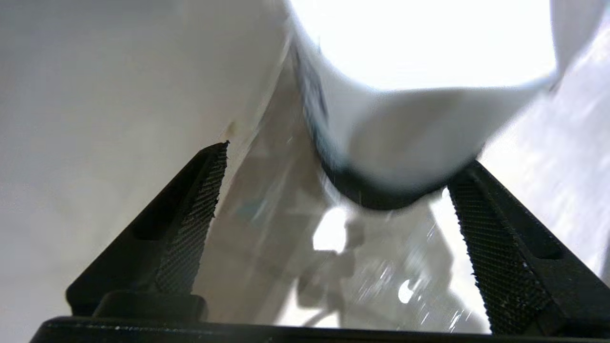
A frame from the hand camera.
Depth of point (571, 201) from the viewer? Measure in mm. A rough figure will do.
261
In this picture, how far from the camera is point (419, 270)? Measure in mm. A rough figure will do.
262
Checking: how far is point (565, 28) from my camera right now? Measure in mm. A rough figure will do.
298
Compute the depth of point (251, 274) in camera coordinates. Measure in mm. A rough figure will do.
276
